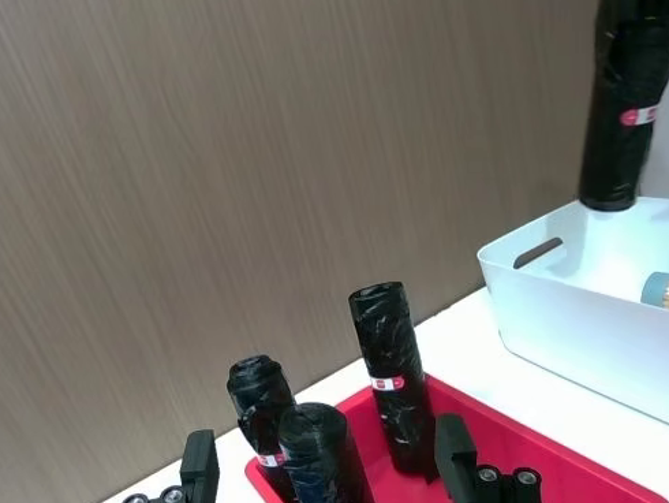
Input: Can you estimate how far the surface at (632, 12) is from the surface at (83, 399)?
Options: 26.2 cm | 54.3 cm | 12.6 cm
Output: 54.3 cm
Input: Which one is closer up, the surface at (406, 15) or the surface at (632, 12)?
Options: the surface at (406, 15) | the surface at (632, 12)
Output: the surface at (632, 12)
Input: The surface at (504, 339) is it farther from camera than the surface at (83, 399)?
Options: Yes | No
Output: Yes
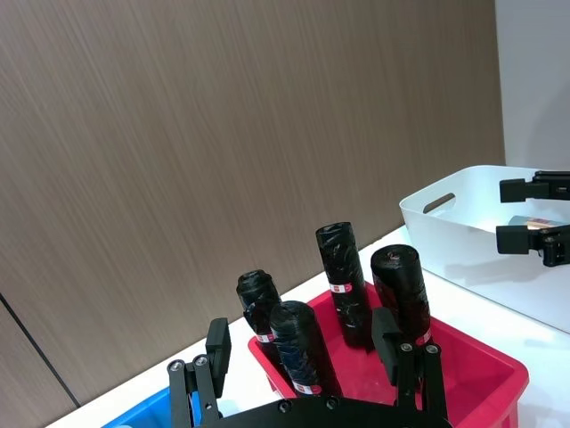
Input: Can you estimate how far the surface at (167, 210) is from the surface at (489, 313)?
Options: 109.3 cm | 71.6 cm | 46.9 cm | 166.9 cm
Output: 46.9 cm
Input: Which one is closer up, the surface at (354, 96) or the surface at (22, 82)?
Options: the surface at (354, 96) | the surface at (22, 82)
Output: the surface at (22, 82)
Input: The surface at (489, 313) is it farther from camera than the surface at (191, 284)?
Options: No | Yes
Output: No
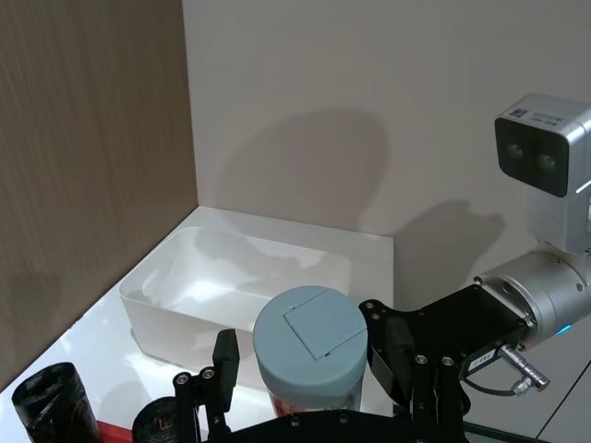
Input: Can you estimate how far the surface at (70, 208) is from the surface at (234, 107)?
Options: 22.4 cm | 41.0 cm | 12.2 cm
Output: 41.0 cm
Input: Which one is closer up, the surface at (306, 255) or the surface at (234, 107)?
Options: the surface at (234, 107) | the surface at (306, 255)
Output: the surface at (306, 255)
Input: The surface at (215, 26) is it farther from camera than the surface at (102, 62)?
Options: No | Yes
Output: Yes
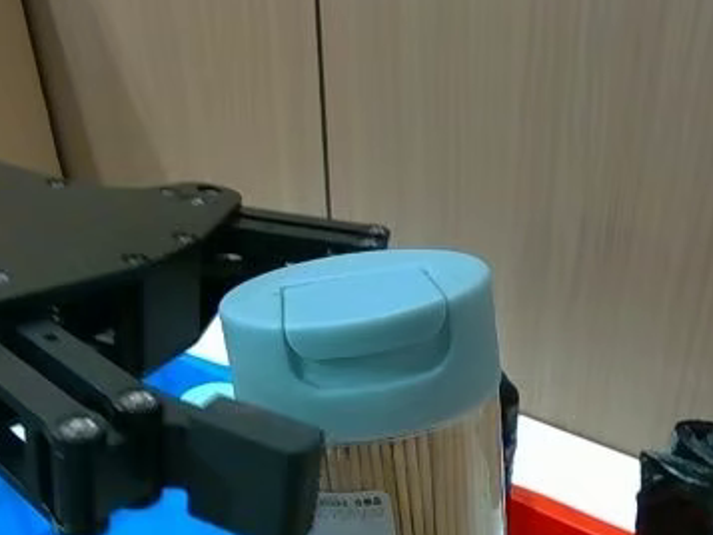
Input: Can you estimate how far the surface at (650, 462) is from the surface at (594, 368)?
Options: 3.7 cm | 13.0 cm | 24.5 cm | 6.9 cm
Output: 24.5 cm
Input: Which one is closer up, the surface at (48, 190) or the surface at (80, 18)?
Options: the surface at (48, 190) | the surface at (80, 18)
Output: the surface at (48, 190)
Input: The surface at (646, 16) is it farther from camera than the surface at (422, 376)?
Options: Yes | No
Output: Yes
